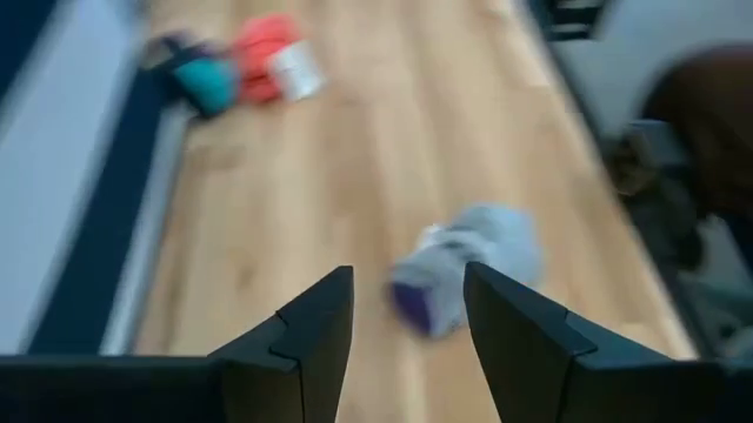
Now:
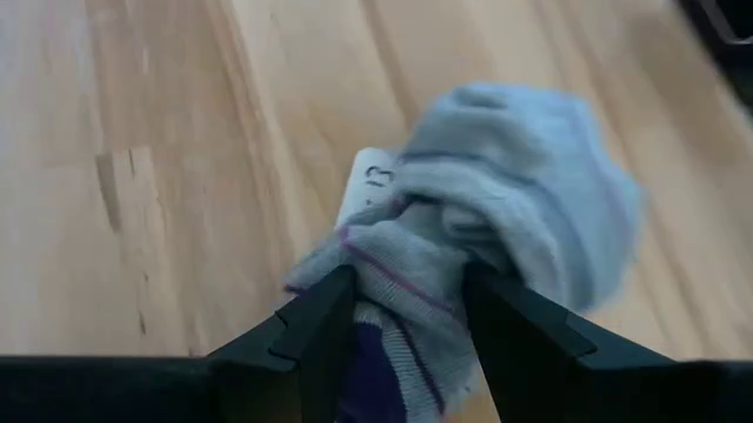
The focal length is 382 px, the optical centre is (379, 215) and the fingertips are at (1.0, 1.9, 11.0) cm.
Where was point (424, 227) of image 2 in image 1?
[450, 258]
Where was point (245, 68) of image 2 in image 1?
[383, 185]
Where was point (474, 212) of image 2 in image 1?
[475, 252]
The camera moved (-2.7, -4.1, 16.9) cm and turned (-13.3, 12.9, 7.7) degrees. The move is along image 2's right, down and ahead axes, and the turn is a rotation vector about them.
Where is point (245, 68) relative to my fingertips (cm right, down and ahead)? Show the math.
Match in image 1: (383, 185)
Lens distortion: small, but the parallax is too slight for a reliable depth
Depth by eye ≈ 14.3 cm
Right of the camera = (x − centre x) × depth ÷ focal length = (245 − 379) × 14.3 ÷ 382 = -5.0 cm
Down from the camera = (y − centre y) × depth ÷ focal length = (68 − 215) × 14.3 ÷ 382 = -5.5 cm
From the fingertips = (right, down, depth) − fingertips = (-5.0, -5.5, 14.3) − (1.0, 1.9, 11.0) = (-6.0, -7.4, 3.3) cm
Would the fingertips close on that exact spot? no
